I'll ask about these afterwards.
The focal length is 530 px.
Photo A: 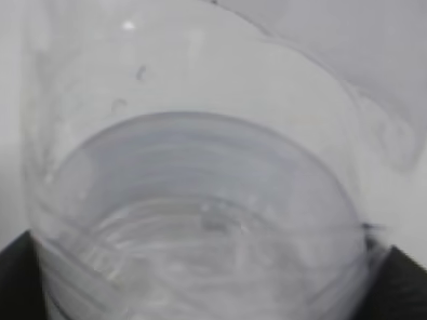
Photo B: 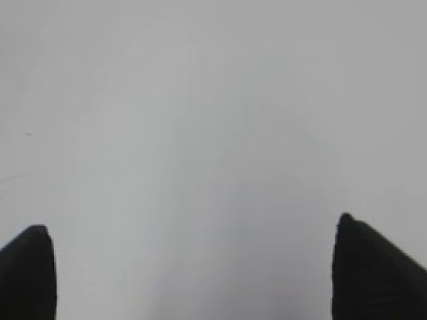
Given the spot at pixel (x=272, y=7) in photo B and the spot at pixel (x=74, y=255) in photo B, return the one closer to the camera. spot at pixel (x=74, y=255) in photo B
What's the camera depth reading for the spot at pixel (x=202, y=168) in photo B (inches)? 15.1
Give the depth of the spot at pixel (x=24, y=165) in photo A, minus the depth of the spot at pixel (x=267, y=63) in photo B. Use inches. -6.0
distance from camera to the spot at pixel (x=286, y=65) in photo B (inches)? 17.5
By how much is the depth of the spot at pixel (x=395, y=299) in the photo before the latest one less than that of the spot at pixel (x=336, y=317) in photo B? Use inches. 1.2
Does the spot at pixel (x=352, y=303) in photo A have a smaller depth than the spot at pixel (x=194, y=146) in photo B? Yep
